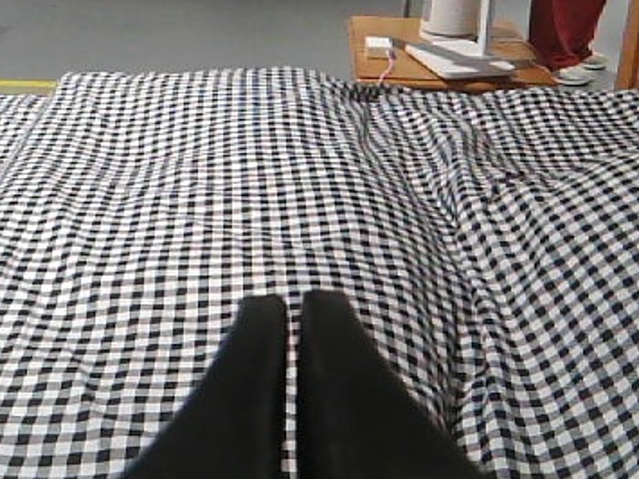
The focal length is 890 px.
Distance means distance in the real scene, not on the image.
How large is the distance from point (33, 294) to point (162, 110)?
532mm

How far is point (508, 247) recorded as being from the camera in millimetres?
966

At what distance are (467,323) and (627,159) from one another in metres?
0.27

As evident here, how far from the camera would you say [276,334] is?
0.10 metres

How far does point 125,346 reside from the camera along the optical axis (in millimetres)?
775

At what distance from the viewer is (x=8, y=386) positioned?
0.73 m

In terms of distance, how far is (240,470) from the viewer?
0.254 ft

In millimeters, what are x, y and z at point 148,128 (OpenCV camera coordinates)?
(-246, -158, 1268)

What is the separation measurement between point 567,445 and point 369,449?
706 mm

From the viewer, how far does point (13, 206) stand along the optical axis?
1.04 meters

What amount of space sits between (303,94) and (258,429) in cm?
130.4

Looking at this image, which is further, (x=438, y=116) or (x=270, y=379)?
(x=438, y=116)

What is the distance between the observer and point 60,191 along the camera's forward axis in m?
1.08

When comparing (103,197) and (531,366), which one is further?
(103,197)

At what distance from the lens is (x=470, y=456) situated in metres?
0.74

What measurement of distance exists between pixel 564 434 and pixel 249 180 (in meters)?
0.48

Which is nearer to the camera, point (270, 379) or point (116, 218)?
point (270, 379)

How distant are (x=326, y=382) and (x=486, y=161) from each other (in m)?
1.14

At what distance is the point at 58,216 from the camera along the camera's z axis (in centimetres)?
102.2

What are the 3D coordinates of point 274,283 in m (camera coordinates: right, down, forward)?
(-0.042, 0.041, 0.848)

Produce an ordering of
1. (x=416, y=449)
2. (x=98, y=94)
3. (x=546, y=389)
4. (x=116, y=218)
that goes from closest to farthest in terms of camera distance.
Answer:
(x=416, y=449) < (x=546, y=389) < (x=116, y=218) < (x=98, y=94)

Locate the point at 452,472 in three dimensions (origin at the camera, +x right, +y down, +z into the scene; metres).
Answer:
(0.011, 0.020, 0.079)

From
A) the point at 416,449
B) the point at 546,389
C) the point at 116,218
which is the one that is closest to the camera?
the point at 416,449
